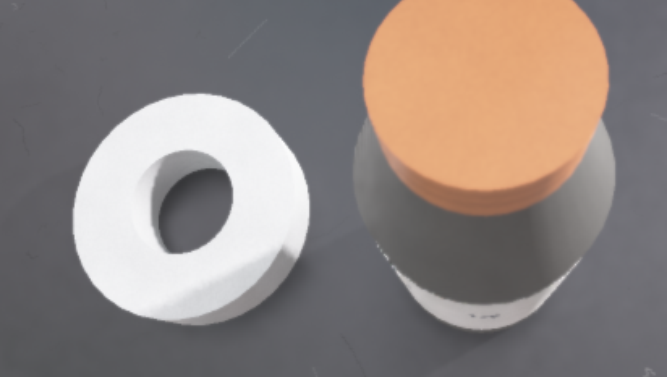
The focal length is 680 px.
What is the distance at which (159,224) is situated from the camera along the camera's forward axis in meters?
0.225

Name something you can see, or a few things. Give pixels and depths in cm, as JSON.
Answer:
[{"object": "bottle", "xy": [484, 143], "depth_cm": 8.1}]

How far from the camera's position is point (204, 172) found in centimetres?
22.7

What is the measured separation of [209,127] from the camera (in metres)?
0.209

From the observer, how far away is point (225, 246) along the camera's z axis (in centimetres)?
19.8

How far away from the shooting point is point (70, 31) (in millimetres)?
253
